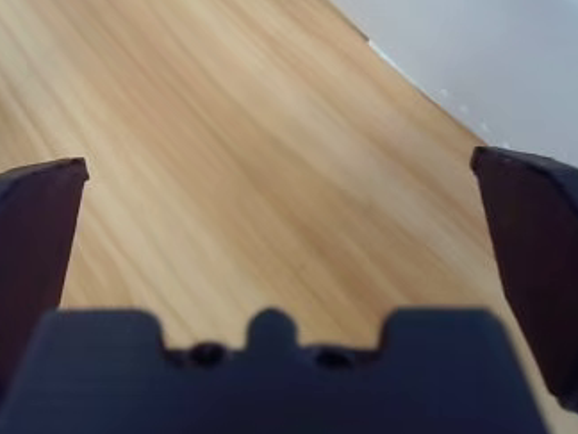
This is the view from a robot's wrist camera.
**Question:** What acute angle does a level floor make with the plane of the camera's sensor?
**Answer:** ~18°

